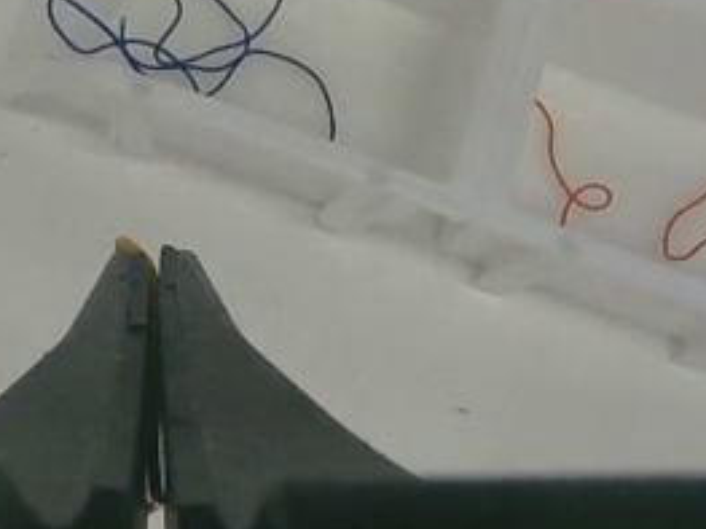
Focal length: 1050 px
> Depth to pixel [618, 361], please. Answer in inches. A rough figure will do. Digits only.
18
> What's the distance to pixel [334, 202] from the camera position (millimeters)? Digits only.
418
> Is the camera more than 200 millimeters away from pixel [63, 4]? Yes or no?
Yes
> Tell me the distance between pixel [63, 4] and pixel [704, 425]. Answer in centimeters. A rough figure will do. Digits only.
31
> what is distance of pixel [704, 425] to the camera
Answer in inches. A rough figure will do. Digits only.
18
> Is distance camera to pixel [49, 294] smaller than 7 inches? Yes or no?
No
